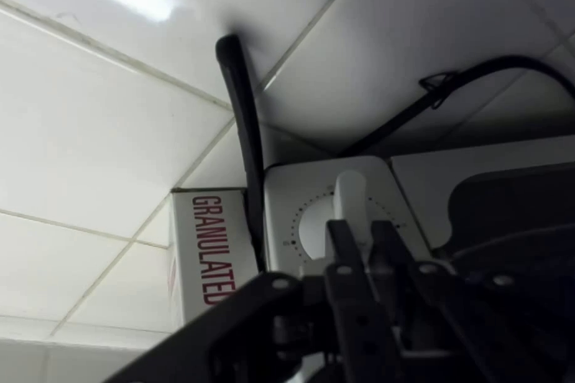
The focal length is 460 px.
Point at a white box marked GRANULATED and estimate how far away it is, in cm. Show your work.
Pixel: (214, 247)
Endpoints: (173, 260), (254, 255)
Apparent size = √((254 - 173)² + (260 - 255)²) = 81 px
Physical size ≈ 3.9 cm
Depth = focal length × physical size / apparent size = 460 × 3.9 / 81 = 22.1 cm
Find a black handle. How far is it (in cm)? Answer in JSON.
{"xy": [242, 104], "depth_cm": 19.4}
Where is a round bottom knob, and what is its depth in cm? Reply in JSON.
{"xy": [350, 193], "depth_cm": 18.4}
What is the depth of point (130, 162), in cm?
22.6
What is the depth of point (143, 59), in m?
0.184
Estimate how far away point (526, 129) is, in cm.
26.1
